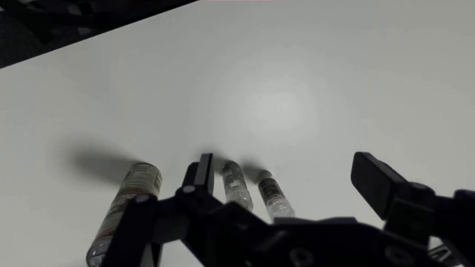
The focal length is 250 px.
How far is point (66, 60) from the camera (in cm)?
43.7
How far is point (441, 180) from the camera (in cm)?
65.1
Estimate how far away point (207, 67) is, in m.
0.473
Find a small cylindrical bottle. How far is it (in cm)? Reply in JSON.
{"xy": [236, 191], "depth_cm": 44.1}
